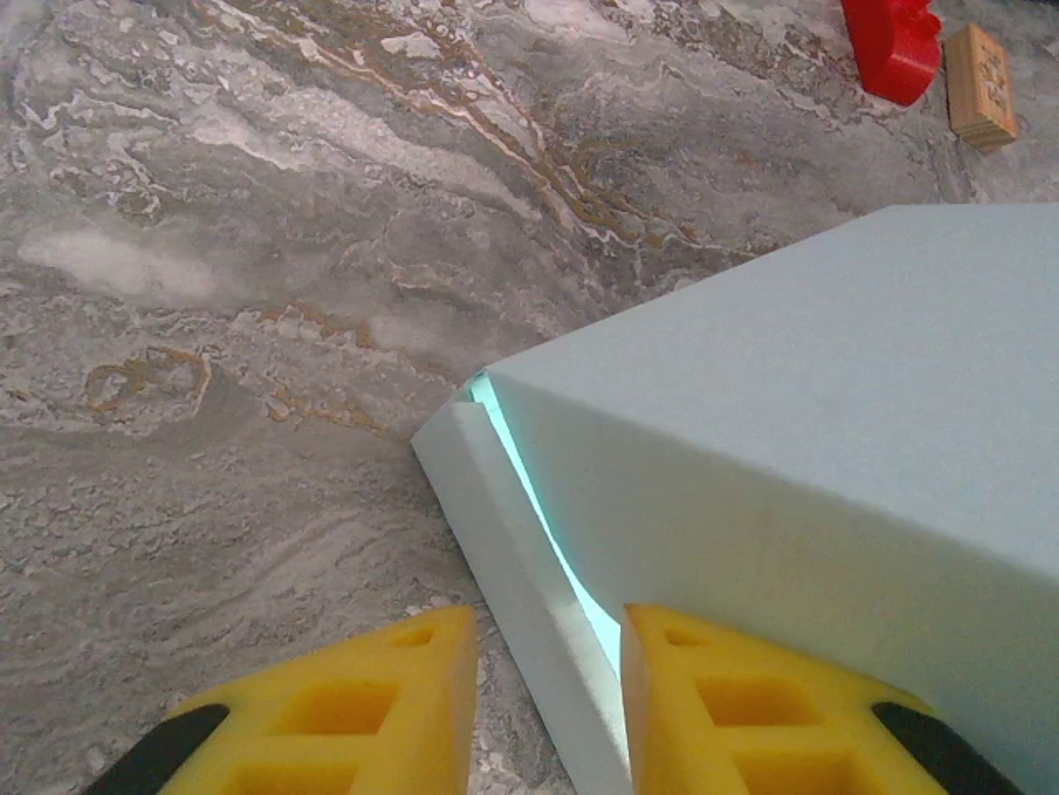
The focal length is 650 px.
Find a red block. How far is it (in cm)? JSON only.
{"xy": [891, 32], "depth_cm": 27.5}
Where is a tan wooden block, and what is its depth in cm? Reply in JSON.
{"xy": [983, 120], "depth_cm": 30.5}
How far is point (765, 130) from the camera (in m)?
0.244
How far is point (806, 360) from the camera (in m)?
0.092
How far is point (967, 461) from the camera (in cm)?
6.5
